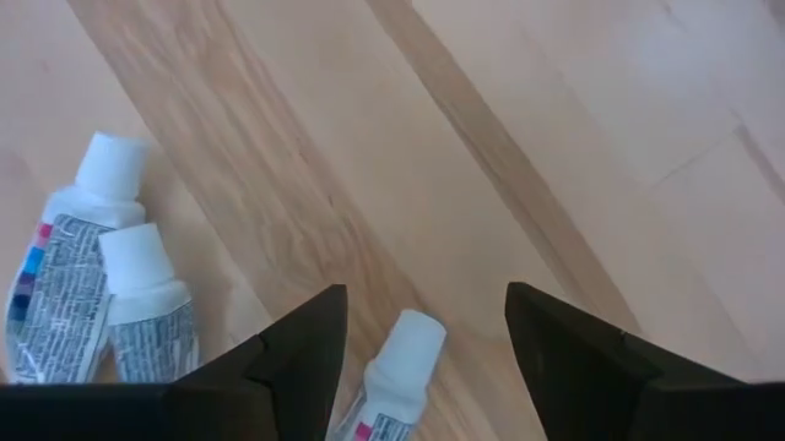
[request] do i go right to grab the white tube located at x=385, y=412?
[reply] no
